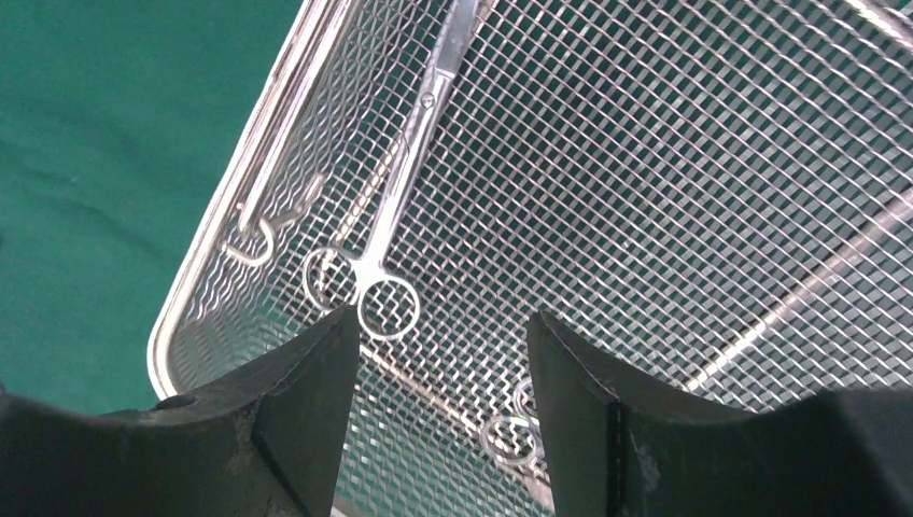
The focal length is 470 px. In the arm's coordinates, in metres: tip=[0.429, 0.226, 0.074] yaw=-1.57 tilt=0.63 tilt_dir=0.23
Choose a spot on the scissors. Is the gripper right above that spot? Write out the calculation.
Scissors: pixel (445, 59)
Going straight down, the gripper lands at: (462, 277)
Offset right in the image ≈ -0.006 m
Offset up in the image ≈ 0.084 m
Image right, in the arm's axes = (cos(yaw), sin(yaw)) = (cos(-1.57), sin(-1.57)) = (0.001, -1.000)
Image up, in the arm's axes = (-sin(yaw), cos(yaw)) = (1.000, 0.001)
Move = offset right × image right + offset up × image up = -0.006 × (0.001, -1.000) + 0.084 × (1.000, 0.001) = (0.084, 0.006) m
Goal = tip + move = (0.429, 0.226) + (0.084, 0.006) = (0.513, 0.232) m
Length of the move = √(0.084² + 0.006²) = 0.084 m
Lined up (within 0.02 m)? 0.084 ≥ 0.02, so no
